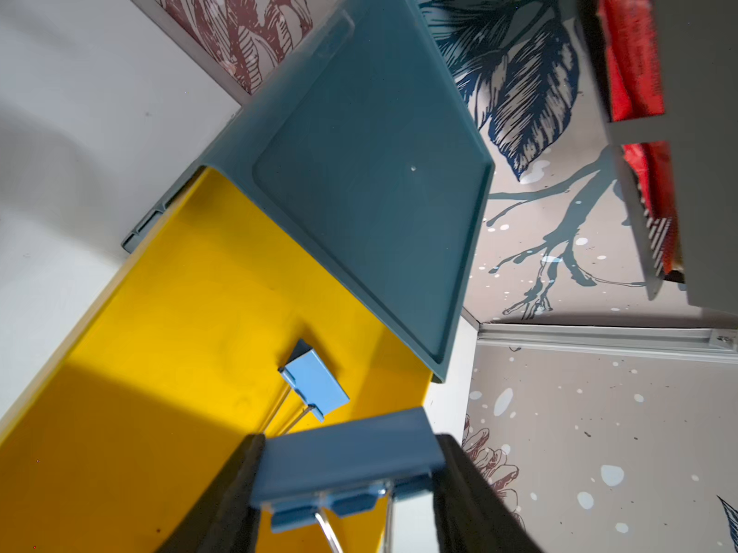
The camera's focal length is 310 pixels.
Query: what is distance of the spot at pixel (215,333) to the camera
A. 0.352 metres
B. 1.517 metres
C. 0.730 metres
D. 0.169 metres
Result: D
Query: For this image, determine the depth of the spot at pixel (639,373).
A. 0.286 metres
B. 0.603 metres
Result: B
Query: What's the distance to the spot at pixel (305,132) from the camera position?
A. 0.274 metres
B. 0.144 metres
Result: B
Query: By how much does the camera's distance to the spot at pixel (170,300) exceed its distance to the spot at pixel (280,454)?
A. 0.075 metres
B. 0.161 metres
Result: A
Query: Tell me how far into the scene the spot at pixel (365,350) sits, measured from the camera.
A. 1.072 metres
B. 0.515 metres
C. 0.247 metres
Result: C
